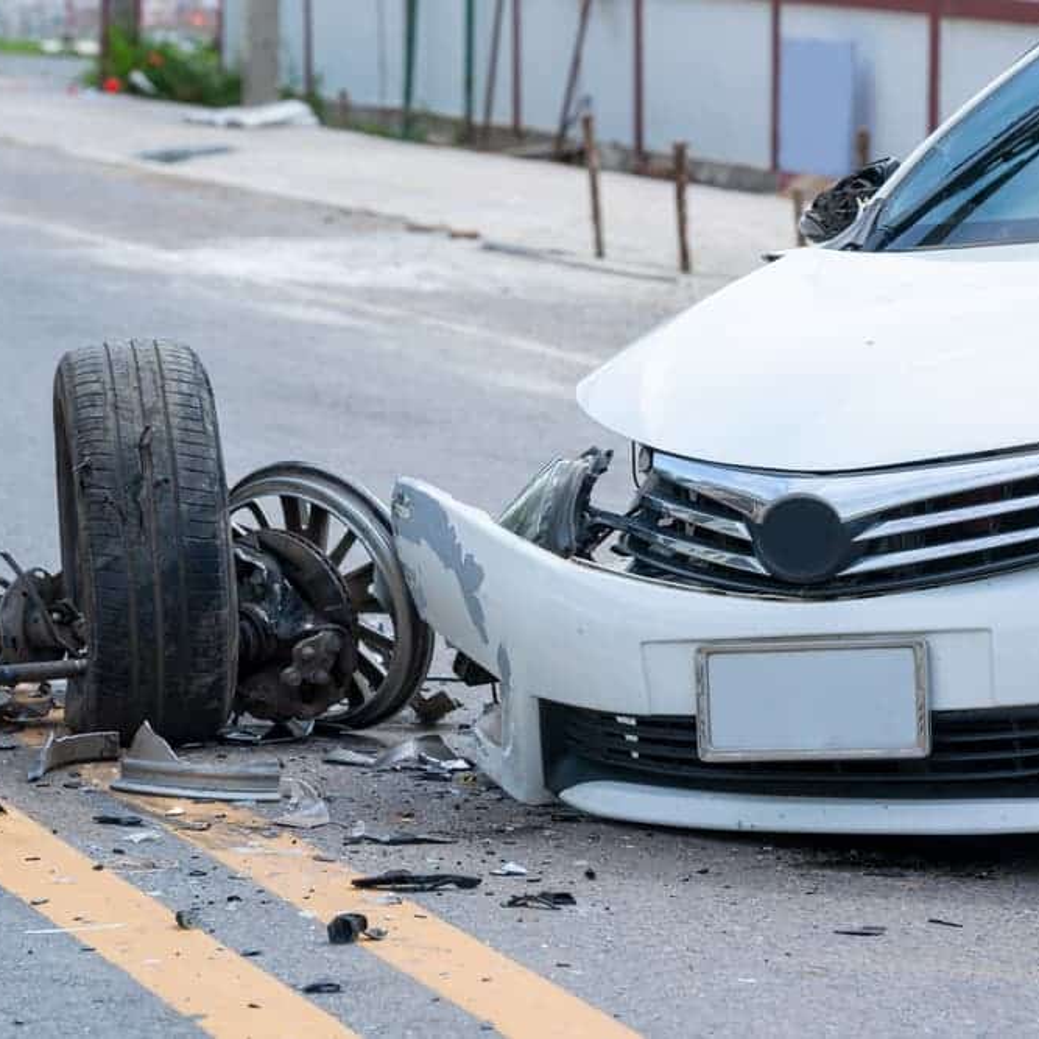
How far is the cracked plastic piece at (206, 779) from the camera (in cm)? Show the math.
Endpoints: (124, 752), (277, 800)
Physical span ≈ 29.3 cm
Span in the image = √((277 − 124)² + (800 − 752)²) = 160 px
Focal length ≈ 5430 px
Depth = focal length × physical span ÷ span in the image = 5430 × 29.3 ÷ 160 = 994.4 cm
